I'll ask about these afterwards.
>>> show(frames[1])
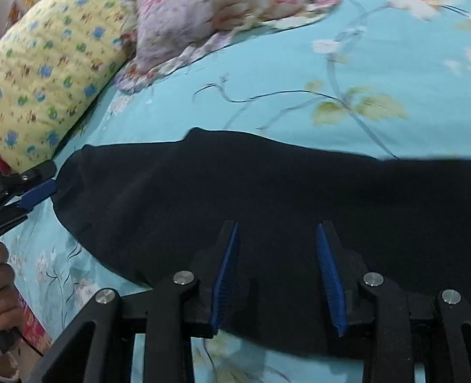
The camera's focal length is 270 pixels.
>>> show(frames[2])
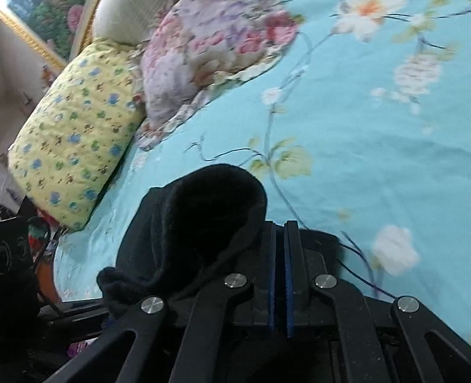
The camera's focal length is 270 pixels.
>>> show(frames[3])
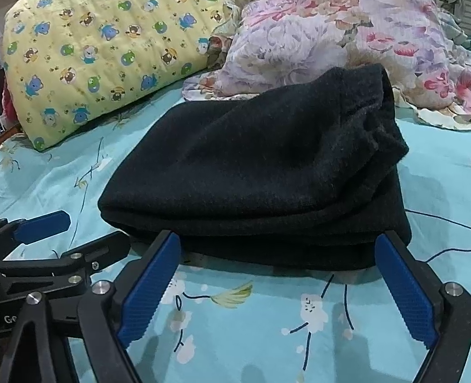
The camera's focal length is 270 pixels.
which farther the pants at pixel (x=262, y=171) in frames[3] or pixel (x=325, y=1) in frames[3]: pixel (x=325, y=1) in frames[3]
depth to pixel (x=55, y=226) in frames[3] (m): 0.20
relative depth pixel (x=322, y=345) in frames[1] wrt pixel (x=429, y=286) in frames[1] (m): 0.02
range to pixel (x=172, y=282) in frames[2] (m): 0.12
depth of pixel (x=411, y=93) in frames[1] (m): 0.18
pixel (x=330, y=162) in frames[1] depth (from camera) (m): 0.17
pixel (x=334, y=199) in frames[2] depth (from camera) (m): 0.18
